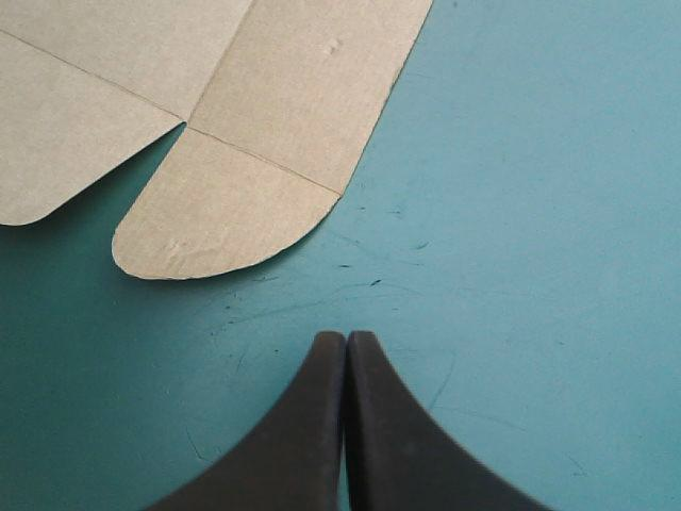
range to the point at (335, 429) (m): 0.082
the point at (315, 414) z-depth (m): 0.084
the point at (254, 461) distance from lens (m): 0.070
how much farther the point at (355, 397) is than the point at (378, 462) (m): 0.021
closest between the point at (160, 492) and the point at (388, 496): point at (388, 496)
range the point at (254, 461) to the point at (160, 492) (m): 0.120
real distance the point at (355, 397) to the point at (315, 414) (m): 0.011
